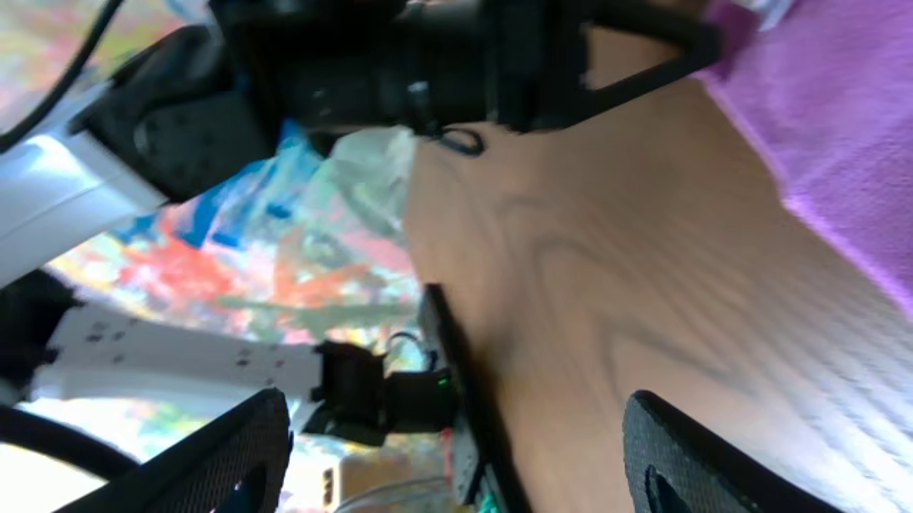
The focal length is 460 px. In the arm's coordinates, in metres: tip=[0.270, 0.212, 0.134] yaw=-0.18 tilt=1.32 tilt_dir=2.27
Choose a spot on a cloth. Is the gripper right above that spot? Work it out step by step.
Cloth: pixel (842, 128)
Spot straight below the gripper: right of the picture
Error right in the picture: about -0.003 m
Error up in the picture: about 0.096 m
Picture right, in the arm's axes = (cos(yaw), sin(yaw)) = (cos(-0.18), sin(-0.18)) = (0.984, -0.179)
Picture up, in the arm's axes = (-sin(yaw), cos(yaw)) = (0.179, 0.984)
Move = error right * picture right + error up * picture up = -0.003 * (0.984, -0.179) + 0.096 * (0.179, 0.984) = (0.014, 0.095) m
Target = tip + move = (0.270, 0.212) + (0.014, 0.095) = (0.284, 0.307) m
Length of the move = sqrt(0.014^2 + 0.095^2) = 0.096 m
Lined up (within 0.02 m)? 0.096 >= 0.02, so no
